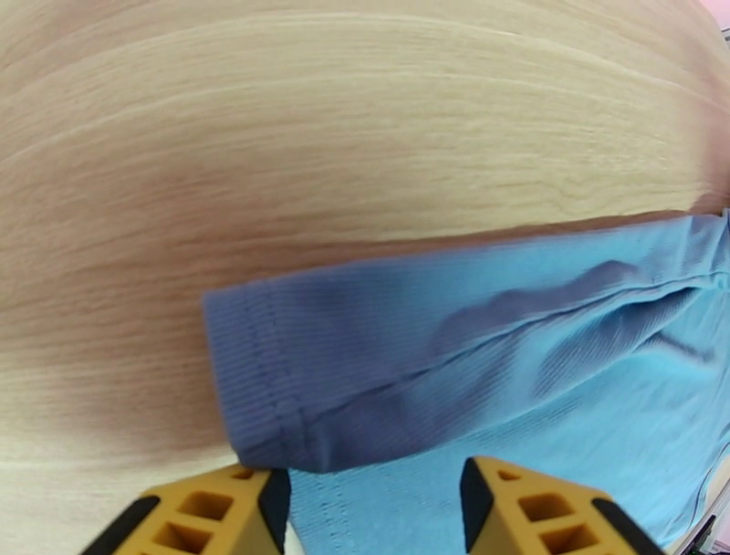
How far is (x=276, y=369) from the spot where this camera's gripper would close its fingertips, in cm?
3.8

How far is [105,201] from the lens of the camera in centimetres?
8.8

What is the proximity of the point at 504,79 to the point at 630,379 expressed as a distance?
0.146 m

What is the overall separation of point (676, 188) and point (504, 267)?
0.154m

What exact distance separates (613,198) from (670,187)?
6.8 centimetres

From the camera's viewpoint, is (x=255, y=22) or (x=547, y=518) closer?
(x=547, y=518)

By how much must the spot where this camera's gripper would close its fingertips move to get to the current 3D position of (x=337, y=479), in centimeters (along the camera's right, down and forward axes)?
(-1.3, 1.3, 1.9)

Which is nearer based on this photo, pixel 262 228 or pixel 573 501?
pixel 573 501

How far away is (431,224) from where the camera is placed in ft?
0.383

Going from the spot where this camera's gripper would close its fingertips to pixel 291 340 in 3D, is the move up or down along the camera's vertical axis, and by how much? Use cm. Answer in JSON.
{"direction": "up", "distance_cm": 3.4}

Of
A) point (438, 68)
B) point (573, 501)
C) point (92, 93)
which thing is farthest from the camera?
point (438, 68)

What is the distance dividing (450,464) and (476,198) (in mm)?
91

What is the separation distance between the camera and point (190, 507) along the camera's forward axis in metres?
0.063

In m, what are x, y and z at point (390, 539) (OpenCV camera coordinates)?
(0.007, 0.093, 0.117)

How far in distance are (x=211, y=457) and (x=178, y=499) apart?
4.1cm

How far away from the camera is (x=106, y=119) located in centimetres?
8.5

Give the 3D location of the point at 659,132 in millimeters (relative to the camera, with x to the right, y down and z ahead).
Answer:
(168, -88, 157)

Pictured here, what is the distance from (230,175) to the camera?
0.324 ft

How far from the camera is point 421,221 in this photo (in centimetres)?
11.6

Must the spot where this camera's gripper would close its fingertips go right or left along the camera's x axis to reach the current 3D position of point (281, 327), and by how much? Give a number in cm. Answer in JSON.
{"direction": "left", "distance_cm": 2.5}

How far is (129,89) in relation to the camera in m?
0.086

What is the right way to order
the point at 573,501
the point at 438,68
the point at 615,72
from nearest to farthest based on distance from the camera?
the point at 573,501
the point at 438,68
the point at 615,72

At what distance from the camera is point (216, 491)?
68 millimetres

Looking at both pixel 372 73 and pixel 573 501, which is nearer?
pixel 573 501

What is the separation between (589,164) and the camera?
0.137m

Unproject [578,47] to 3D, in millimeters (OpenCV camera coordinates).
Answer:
(101, -115, 135)

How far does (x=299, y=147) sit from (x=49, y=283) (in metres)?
0.089
